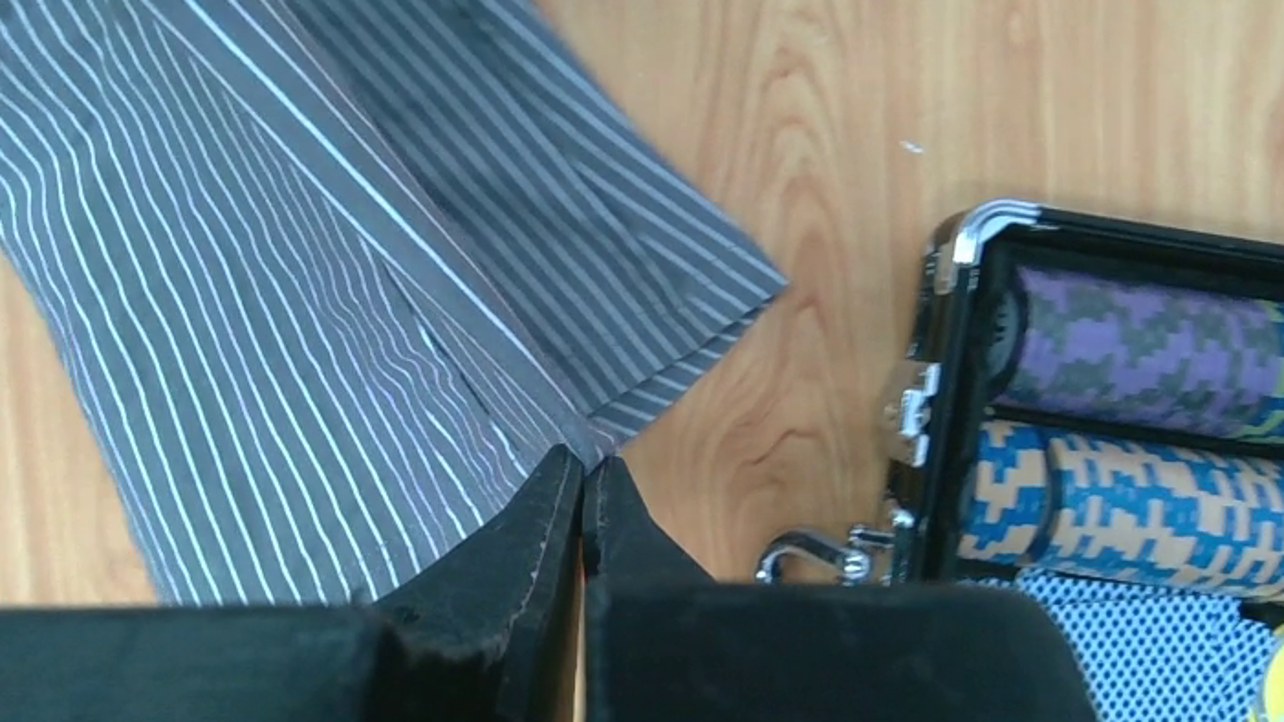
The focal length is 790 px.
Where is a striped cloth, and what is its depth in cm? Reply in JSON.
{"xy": [385, 281], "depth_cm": 24.4}
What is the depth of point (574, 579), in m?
0.098
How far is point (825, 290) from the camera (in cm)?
24.3
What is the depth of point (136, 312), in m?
0.242
